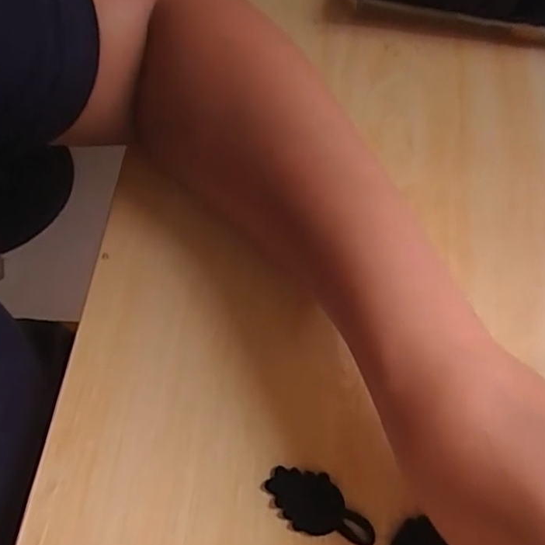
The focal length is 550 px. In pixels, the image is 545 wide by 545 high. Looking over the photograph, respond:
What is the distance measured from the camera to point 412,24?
1.125 ft

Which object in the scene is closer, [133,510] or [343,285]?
[343,285]

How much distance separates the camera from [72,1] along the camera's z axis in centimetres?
22.6

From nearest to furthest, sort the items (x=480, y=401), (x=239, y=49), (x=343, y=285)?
(x=480, y=401), (x=343, y=285), (x=239, y=49)

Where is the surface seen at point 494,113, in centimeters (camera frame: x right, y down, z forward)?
(13.2, -9.4, 32.0)

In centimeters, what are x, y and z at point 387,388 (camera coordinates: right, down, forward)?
(3.9, 3.9, 18.5)

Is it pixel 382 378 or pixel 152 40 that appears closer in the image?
pixel 382 378

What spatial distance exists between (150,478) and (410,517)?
10.4 centimetres

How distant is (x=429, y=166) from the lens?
0.29 metres

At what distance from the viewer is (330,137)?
0.22 meters

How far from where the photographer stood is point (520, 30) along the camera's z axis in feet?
1.10

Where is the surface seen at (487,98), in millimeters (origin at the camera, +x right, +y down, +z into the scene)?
(130, -104, 326)

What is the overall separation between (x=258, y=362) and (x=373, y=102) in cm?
16.2

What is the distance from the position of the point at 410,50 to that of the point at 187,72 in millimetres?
156

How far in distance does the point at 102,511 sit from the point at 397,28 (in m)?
0.32

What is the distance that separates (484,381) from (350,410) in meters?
0.08

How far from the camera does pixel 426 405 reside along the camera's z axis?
0.17 meters

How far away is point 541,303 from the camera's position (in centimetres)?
25.5

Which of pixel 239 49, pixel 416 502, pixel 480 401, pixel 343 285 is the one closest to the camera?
pixel 480 401

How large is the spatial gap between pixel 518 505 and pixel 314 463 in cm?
9.3

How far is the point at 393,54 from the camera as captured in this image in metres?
0.33

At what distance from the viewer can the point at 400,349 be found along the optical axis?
0.18 meters

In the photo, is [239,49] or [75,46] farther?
[239,49]
